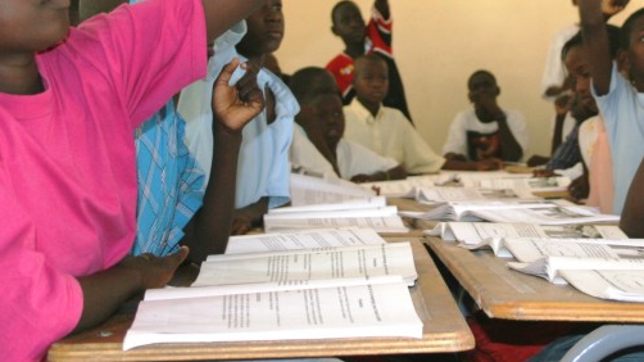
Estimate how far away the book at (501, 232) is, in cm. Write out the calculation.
Edge pixels: (426, 234), (627, 237)
Real size ≈ 36.8 cm
Size in pixels = √((627 − 426)² + (237 − 234)²) = 201 px
Focal length ≈ 1010 px
Depth = focal length × real size / size in pixels = 1010 × 36.8 / 201 = 184.9 cm
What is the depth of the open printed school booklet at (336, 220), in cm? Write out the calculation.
Edge pixels: (265, 219), (403, 220)
Real size ≈ 30.3 cm
Size in pixels = √((403 − 265)² + (220 − 219)²) = 138 px
Depth = focal length × real size / size in pixels = 1010 × 30.3 / 138 = 221.8 cm
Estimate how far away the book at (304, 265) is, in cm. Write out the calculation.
Edge pixels: (202, 265), (415, 262)
Real size ≈ 31.0 cm
Size in pixels = √((415 − 202)² + (265 − 262)²) = 213 px
Depth = focal length × real size / size in pixels = 1010 × 31.0 / 213 = 147.0 cm
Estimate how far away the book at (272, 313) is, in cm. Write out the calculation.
Edge pixels: (133, 319), (415, 308)
Real size ≈ 32.2 cm
Size in pixels = √((415 − 133)² + (319 − 308)²) = 282 px
Depth = focal length × real size / size in pixels = 1010 × 32.2 / 282 = 115.3 cm
